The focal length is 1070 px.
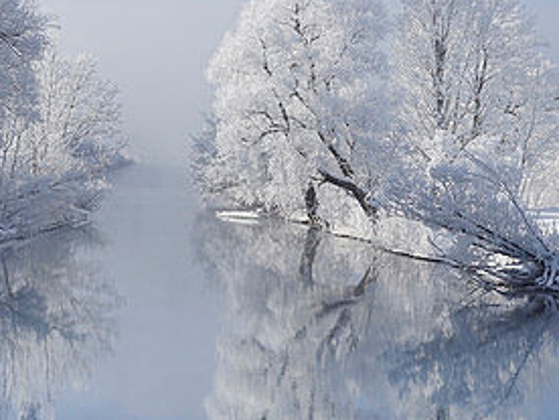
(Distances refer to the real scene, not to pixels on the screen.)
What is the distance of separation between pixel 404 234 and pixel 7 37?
12.3m

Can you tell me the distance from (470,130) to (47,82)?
21189mm

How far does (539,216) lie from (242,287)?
7.48 m

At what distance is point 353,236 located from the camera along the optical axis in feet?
116

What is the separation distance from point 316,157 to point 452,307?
1596cm

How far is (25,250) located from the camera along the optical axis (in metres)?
29.7

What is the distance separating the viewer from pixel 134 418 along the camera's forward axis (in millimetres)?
10738

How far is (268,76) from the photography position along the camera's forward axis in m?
35.9

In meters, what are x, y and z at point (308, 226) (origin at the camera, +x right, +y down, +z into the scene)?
(0.86, 0.59, 40.62)

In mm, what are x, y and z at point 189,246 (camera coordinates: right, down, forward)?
(-2715, 1066, 31640)

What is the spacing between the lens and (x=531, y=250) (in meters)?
23.0

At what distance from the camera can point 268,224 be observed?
140 feet

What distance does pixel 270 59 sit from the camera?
3575 centimetres

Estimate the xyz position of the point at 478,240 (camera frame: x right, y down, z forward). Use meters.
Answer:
(3.97, 0.64, 24.08)

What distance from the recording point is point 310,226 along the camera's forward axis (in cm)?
4022

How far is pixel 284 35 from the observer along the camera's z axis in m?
35.9
